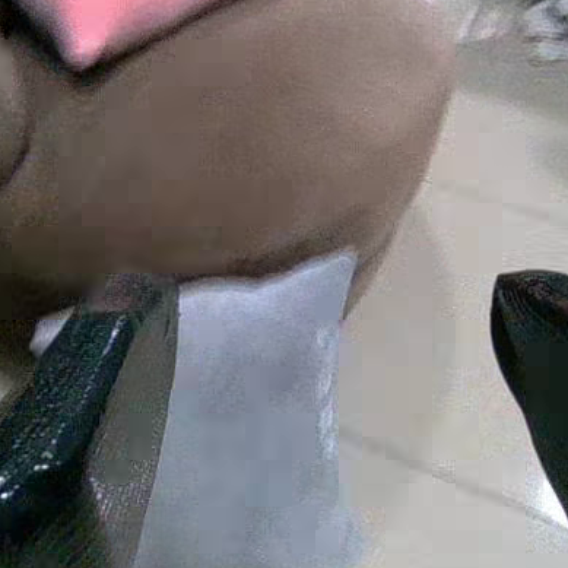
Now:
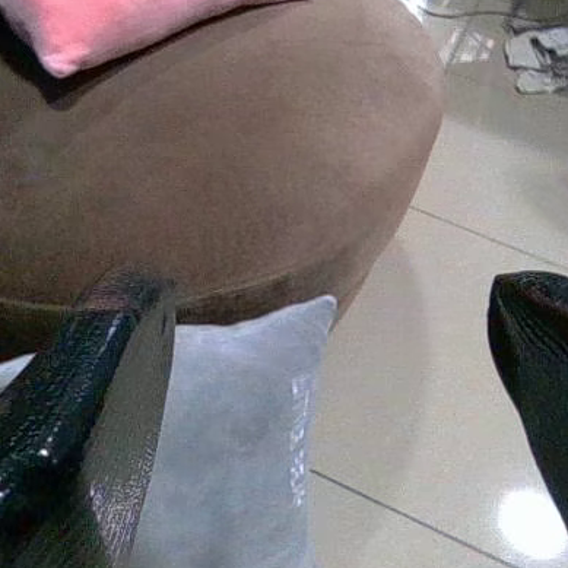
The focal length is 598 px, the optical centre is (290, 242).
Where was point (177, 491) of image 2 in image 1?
[211, 439]
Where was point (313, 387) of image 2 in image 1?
[336, 340]
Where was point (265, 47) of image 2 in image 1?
[275, 26]
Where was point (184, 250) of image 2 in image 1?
[207, 217]
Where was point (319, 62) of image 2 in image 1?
[327, 37]
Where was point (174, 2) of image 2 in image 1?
out of view
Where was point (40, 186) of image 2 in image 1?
[71, 166]
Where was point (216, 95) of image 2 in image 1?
[230, 74]
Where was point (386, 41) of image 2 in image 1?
[393, 14]
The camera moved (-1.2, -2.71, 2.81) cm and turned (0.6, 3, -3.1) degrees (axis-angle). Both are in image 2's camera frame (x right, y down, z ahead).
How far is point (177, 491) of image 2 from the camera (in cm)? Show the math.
In image 1: (211, 439)
Lens distortion: small
Without the rotation = (211, 439) rotated by (-0.6, -3, 3.1) degrees = (168, 442)
Parallax in y = 442 - 491 = -49 px
Pixels from centre = 442 - 242 = 200 px
Depth = (focal length * move down - pixels from centre * move ahead) / parallax = (598 * (-2.71) - 200 * 2.81) / (-49) = (-1620.58 - 562) / (-49) = -2182.58 / (-49) = 44.5 cm
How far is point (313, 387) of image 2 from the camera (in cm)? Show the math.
In image 1: (336, 340)
Lens distortion: small
Without the rotation = (336, 340) rotated by (-0.6, -3, 3.1) degrees = (299, 348)
Parallax in y = 348 - 387 = -39 px
Pixels from centre = 348 - 242 = 106 px
Depth = (focal length * move down - pixels from centre * move ahead) / parallax = (598 * (-2.71) - 106 * 2.81) / (-39) = (-1620.58 - 297.86) / (-39) = -1918.44 / (-39) = 49.2 cm
